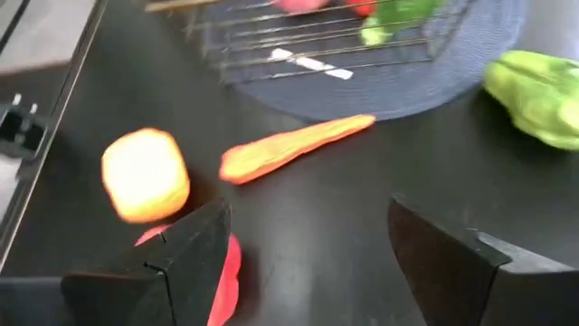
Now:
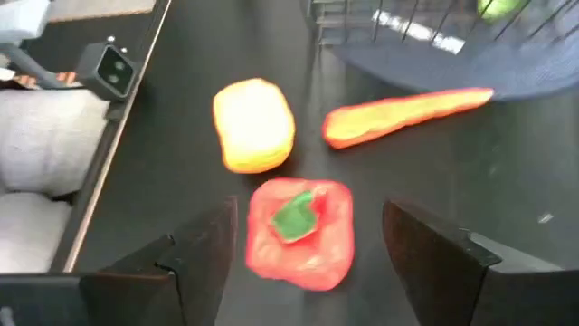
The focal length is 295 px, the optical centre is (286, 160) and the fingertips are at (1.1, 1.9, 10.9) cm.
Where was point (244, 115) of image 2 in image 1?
[132, 167]
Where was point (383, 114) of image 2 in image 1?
[274, 148]
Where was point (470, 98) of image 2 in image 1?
[355, 123]
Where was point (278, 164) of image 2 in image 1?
[178, 208]
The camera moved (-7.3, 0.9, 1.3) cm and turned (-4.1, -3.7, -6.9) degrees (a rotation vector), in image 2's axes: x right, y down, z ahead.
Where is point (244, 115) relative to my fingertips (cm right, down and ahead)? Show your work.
Same point in image 1: (132, 167)
Lens distortion: small
With the camera's turn undone = (132, 167) rotated by (4.1, 3.7, 6.9) degrees = (157, 129)
Disparity in x = 157 - 244 = -87 px
Pixels from centre = 157 - 286 = -129 px
Depth = (focal length · move right - pixels from centre · move ahead) / disparity = (295 · (-7.3) - (-129) · 1.3) / (-87) = (-2153.5 - (-167.7)) / (-87) = -1985.8 / (-87) = 22.8 cm
Right of the camera = (x - centre x) · depth / focal length = (244 - 286) · 22.8 / 295 = -3.2 cm
Down from the camera = (y - centre y) · depth / focal length = (115 - 160) · 22.8 / 295 = -3.5 cm
From the fingertips = (right, down, depth) - fingertips = (-3.2, -3.5, 22.8) - (1.1, 1.9, 10.9) = (-4.3, -5.4, 11.9) cm
Is that point where the fingertips would close? no
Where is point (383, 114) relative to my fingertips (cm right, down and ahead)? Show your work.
Same point in image 1: (274, 148)
Lens distortion: small
With the camera's turn undone = (274, 148) rotated by (4.1, 3.7, 6.9) degrees = (296, 127)
Disparity in x = 296 - 383 = -87 px
Pixels from centre = 296 - 286 = 10 px
Depth = (focal length · move right - pixels from centre · move ahead) / disparity = (295 · (-7.3) - 10 · 1.3) / (-87) = (-2153.5 - 13) / (-87) = -2166.5 / (-87) = 24.9 cm
Right of the camera = (x - centre x) · depth / focal length = (383 - 286) · 24.9 / 295 = 8.2 cm
Down from the camera = (y - centre y) · depth / focal length = (114 - 160) · 24.9 / 295 = -3.9 cm
From the fingertips = (right, down, depth) - fingertips = (8.2, -3.9, 24.9) - (1.1, 1.9, 10.9) = (7.1, -5.8, 14.0) cm
Is that point where the fingertips would close? no
